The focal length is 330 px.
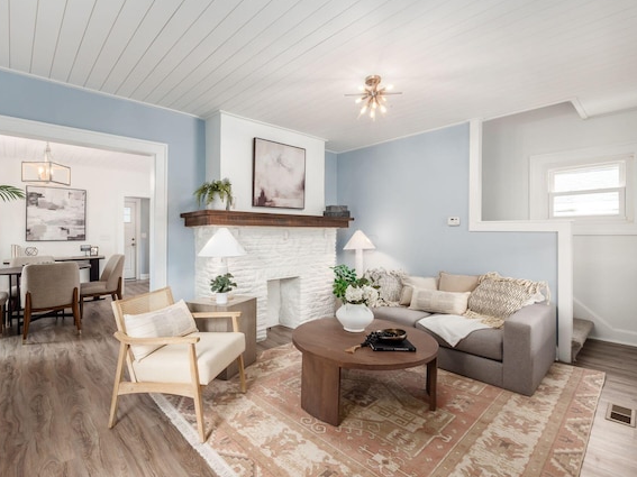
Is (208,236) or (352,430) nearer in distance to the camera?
(352,430)

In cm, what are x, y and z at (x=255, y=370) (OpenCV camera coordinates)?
(-59, 122, 299)

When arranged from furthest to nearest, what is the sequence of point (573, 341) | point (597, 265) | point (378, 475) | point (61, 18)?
point (597, 265) > point (573, 341) > point (61, 18) > point (378, 475)

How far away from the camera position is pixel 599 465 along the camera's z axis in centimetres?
185

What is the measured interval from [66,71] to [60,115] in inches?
16.5

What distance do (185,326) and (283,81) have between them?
2278mm

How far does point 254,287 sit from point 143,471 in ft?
7.61

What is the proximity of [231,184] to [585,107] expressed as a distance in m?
3.93

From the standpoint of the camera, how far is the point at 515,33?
91.1 inches

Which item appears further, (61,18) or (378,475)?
(61,18)

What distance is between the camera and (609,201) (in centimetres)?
395

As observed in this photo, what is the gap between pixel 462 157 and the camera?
413cm

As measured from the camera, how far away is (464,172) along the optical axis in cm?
411

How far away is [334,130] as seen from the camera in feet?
14.4

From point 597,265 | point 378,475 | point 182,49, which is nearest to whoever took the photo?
point 378,475

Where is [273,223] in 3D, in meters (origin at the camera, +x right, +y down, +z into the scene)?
(-0.55, -0.17, 3.90)

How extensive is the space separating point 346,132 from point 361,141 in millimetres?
515

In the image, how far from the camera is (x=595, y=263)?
4022 millimetres

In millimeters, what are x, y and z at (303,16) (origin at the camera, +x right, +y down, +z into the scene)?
(-98, -1398, 2087)

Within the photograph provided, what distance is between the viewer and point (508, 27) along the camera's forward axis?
88.5 inches

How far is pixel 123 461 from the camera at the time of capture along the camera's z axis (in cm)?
176

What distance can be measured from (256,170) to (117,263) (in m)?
2.74

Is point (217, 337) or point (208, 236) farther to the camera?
point (208, 236)
